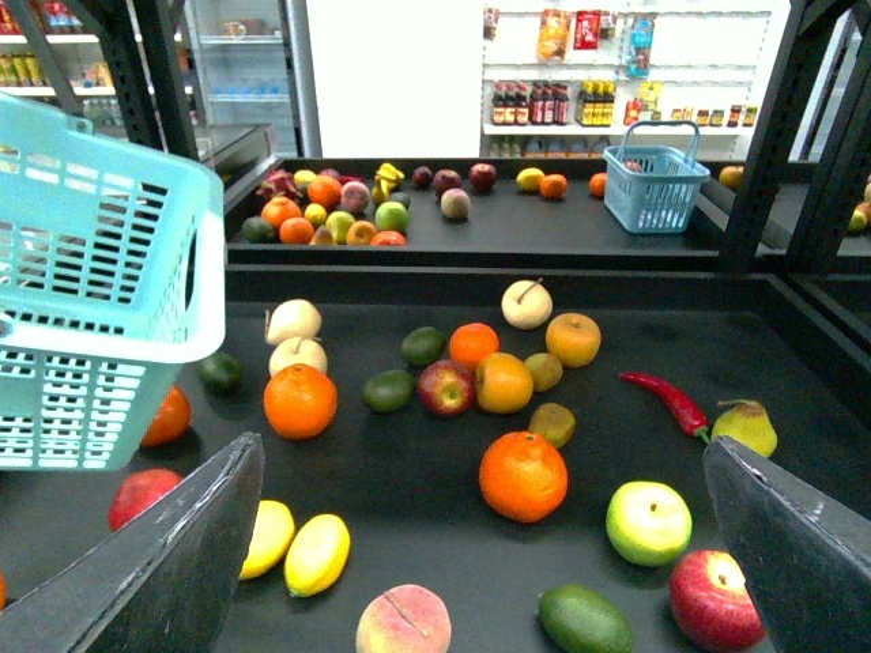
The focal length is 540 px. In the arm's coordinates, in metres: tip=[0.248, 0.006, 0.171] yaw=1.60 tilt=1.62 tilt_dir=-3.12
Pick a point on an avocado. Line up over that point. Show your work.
Avocado: at (587, 619)
Spot straight below the gripper: below the image
Offset right in the image ≈ 0.111 m
Offset up in the image ≈ 0.218 m
Image right, in the arm's axes = (cos(yaw), sin(yaw)) = (cos(1.60), sin(1.60)) = (-0.029, 1.000)
Image up, in the arm's axes = (-sin(yaw), cos(yaw)) = (-1.000, -0.029)
Move = offset right × image right + offset up × image up = 0.111 × (-0.029, 1.000) + 0.218 × (-1.000, -0.029) = (-0.221, 0.105) m
New position = tip + move = (0.248, 0.006) + (-0.221, 0.105) = (0.027, 0.111) m
Distance to move = √((-0.221)² + 0.105²) = 0.245 m
Lined up before the move (within 0.02 m)? 0.245 ≥ 0.02, so no
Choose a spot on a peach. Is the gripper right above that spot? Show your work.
Peach: at (403, 622)
Spot straight below the gripper: below the image
Offset right in the image ≈ -0.044 m
Offset up in the image ≈ 0.206 m
Image right, in the arm's axes = (cos(yaw), sin(yaw)) = (cos(1.60), sin(1.60)) = (-0.029, 1.000)
Image up, in the arm's axes = (-sin(yaw), cos(yaw)) = (-1.000, -0.029)
Move = offset right × image right + offset up × image up = -0.044 × (-0.029, 1.000) + 0.206 × (-1.000, -0.029) = (-0.205, -0.050) m
New position = tip + move = (0.248, 0.006) + (-0.205, -0.050) = (0.043, -0.044) m
Distance to move = √((-0.205)² + (-0.050)²) = 0.211 m
Lined up (within 0.02 m)? 0.211 ≥ 0.02, so no
